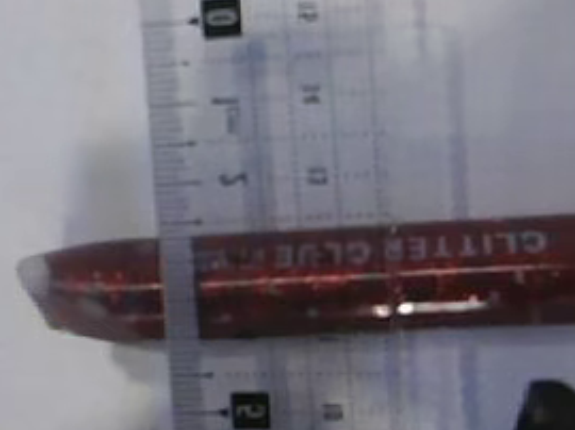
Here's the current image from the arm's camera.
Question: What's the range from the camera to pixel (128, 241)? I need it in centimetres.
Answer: 14.3

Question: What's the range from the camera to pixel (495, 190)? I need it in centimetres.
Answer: 14.1

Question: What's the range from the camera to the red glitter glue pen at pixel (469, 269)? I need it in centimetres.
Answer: 13.3

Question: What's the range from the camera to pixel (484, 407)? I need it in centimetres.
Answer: 14.6

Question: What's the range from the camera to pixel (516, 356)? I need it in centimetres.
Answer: 14.4

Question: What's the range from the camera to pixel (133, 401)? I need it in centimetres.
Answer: 15.4

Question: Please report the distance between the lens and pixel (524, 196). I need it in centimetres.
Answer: 14.1

